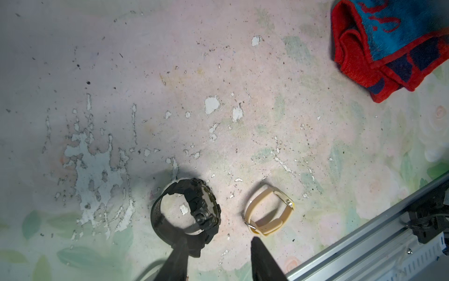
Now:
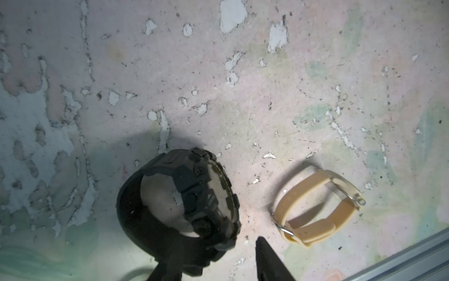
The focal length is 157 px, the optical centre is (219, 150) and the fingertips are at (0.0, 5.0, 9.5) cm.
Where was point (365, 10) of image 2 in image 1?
[284, 96]
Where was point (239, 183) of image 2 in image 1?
[221, 198]
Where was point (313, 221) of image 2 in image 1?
[271, 221]
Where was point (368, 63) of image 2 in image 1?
[291, 123]
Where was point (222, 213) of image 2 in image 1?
[210, 212]
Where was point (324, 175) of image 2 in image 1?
[270, 189]
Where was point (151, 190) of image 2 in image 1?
[167, 205]
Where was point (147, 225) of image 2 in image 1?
[165, 227]
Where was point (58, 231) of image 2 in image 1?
[108, 235]
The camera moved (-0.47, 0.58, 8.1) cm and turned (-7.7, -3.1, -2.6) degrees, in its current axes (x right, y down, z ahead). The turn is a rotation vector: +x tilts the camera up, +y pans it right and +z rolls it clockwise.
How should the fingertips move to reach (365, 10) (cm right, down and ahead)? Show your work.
Same point in image 1: (284, 96)
Lens distortion: small
Without the rotation = (284, 96) rotated by (7.7, 3.1, 2.6) degrees = (301, 73)
Shift in x = 301 − 365 = -64 px
Pixels from centre = 301 − 219 = 82 px
Depth = (focal length × move right − pixels from centre × move ahead) ÷ shift = (157 × (-0.47) − 82 × 8.1) ÷ (-64) = (-73.79 − 664.2) ÷ (-64) = -737.99 ÷ (-64) = 11.5 cm
Right of the camera ≈ 10.6 cm
Down from the camera ≈ -9.6 cm
Offset = (right, down, depth) − fingertips = (10.6, -9.6, 11.5) − (0.0, 5.0, 9.5) = (10.6, -14.6, 2.0) cm
Would the fingertips close on that exact spot? no
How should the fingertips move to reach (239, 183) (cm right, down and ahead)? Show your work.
Same point in image 1: (221, 198)
Lens distortion: small
Without the rotation = (221, 198) rotated by (7.7, 3.1, 2.6) degrees = (228, 176)
Shift in x = 228 − 239 = -11 px
Pixels from centre = 228 − 219 = 9 px
Depth = (focal length × move right − pixels from centre × move ahead) ÷ shift = (157 × (-0.47) − 9 × 8.1) ÷ (-11) = (-73.79 − 72.9) ÷ (-11) = -146.69 ÷ (-11) = 13.3 cm
Right of the camera = (x − centre x) × depth ÷ focal length = (239 − 219) × 13.3 ÷ 157 = 1.7 cm
Down from the camera = (y − centre y) × depth ÷ focal length = (183 − 150) × 13.3 ÷ 157 = 2.8 cm
Offset = (right, down, depth) − fingertips = (1.7, 2.8, 13.3) − (0.0, 5.0, 9.5) = (1.7, -2.2, 3.8) cm
Would the fingertips close on that exact spot? no
